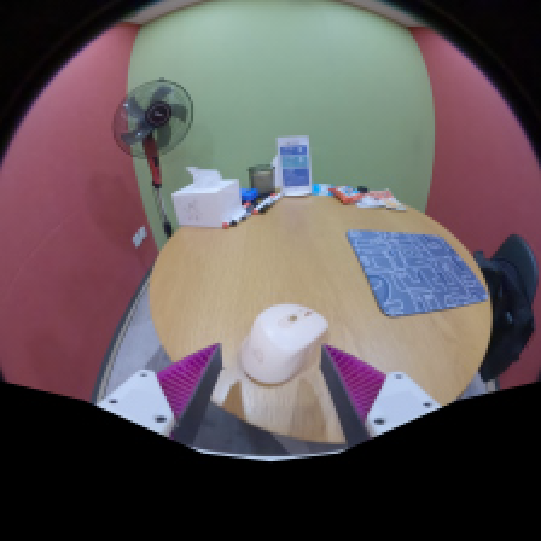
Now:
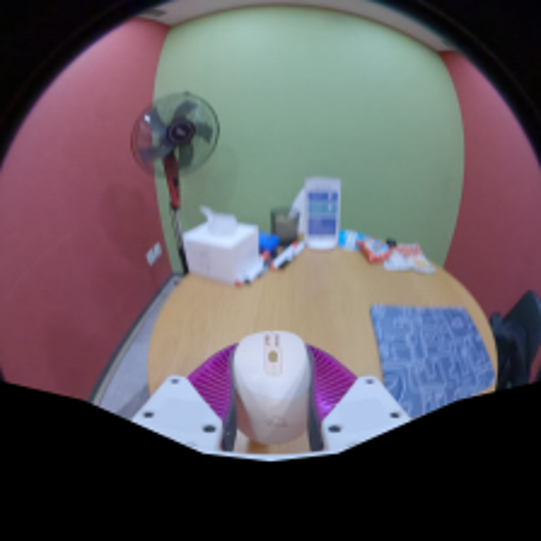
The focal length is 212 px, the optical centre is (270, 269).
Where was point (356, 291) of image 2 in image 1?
[332, 222]
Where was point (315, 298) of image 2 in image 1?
[295, 229]
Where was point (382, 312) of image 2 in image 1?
[358, 235]
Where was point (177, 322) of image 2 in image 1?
[174, 261]
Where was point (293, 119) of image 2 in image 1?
[262, 93]
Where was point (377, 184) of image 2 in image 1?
[349, 146]
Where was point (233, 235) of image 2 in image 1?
[217, 186]
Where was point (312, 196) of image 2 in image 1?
[284, 151]
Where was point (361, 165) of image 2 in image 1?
[330, 129]
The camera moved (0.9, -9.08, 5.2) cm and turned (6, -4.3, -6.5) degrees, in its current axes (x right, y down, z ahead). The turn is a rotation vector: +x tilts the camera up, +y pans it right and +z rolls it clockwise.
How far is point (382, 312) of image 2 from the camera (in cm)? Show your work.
In image 1: (358, 235)
Lens distortion: too large to triangulate
Depth ≈ 36.9 cm
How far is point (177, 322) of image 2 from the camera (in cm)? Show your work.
In image 1: (174, 261)
Lens distortion: too large to triangulate
Depth ≈ 35.4 cm
